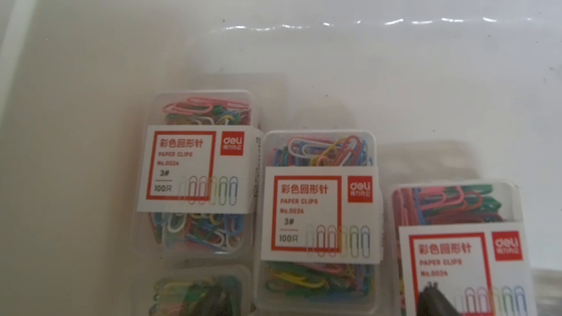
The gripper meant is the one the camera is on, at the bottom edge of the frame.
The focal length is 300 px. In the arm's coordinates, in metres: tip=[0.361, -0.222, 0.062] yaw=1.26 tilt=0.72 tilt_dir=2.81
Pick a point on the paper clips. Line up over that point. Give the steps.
Paper clips: pixel (318, 221)
Spot straight below the gripper: (324, 288)
Gap right in the image ≈ -0.002 m
Gap up in the image ≈ 0.023 m
Image right, in the arm's axes = (cos(yaw), sin(yaw)) = (cos(1.26), sin(1.26)) = (0.306, 0.952)
Image up, in the arm's axes = (-sin(yaw), cos(yaw)) = (-0.952, 0.306)
Move = gap right * image right + gap up * image up = -0.002 * (0.306, 0.952) + 0.023 * (-0.952, 0.306) = (-0.023, 0.005) m
Goal = tip + move = (0.361, -0.222) + (-0.023, 0.005) = (0.338, -0.217) m
Length of the move = sqrt((-0.023)^2 + 0.005^2) = 0.024 m
Lined up already (within 0.02 m)? 0.024 >= 0.02, so no
